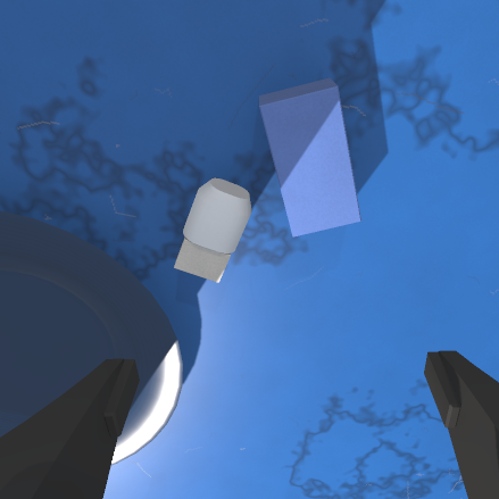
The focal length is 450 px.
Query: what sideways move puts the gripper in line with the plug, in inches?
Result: Roughly 1.0 inches to the left for the plug.
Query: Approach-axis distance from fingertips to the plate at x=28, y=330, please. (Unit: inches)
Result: The plate is 3.5 inches ahead.
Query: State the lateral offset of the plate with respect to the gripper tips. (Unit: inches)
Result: My estimate is 4.7 inches to the left.
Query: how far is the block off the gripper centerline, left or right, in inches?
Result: Close to 0.5 inches to the right.
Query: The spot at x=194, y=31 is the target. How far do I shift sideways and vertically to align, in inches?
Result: 1.2 inches to the left and 2.6 inches up in the gripper's own frame.
